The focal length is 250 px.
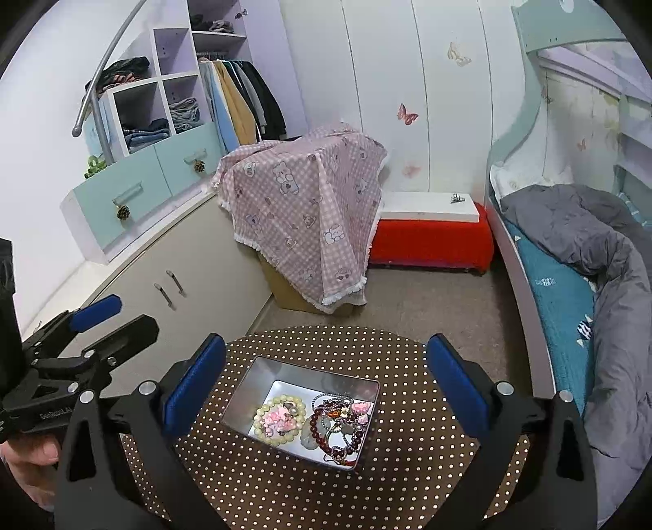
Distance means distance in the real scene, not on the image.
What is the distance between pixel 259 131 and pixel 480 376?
136.7 cm

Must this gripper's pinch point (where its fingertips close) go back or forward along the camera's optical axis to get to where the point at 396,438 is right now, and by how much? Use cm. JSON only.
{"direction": "forward", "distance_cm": 8.9}

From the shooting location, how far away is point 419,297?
128.8 cm

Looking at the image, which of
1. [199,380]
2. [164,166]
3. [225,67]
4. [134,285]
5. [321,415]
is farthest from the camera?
[225,67]

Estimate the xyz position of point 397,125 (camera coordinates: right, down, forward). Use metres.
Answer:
(0.416, -0.809, 1.250)

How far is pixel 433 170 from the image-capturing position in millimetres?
1345

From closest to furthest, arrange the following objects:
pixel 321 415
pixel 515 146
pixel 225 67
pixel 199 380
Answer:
pixel 199 380 < pixel 321 415 < pixel 225 67 < pixel 515 146

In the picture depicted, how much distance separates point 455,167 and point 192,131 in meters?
1.415

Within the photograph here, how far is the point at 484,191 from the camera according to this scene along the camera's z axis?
129.1cm

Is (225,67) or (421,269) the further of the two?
(421,269)

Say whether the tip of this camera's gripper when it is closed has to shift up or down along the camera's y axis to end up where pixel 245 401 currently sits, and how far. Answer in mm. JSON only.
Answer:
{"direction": "down", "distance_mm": 115}

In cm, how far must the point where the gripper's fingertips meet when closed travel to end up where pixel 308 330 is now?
24.8

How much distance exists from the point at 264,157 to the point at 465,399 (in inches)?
41.41

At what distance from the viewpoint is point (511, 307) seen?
106.9 cm

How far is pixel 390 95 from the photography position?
114.6 centimetres

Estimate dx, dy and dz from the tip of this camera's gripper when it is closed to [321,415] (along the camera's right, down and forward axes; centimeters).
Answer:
(-0.5, 13.5, 12.3)

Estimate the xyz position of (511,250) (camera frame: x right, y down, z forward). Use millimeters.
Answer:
(831, -70, 896)

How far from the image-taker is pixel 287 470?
0.673ft

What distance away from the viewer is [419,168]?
1.370 meters

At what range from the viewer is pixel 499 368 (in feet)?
2.774

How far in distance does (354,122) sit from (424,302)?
110.3cm

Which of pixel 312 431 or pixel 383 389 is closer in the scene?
pixel 312 431

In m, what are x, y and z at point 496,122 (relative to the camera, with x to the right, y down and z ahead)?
(0.974, -0.815, 1.006)

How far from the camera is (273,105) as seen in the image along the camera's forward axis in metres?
1.199

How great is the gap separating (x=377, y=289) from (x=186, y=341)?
1.015 meters

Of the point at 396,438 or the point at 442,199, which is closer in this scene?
the point at 396,438

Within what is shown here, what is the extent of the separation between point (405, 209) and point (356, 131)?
50.5 cm
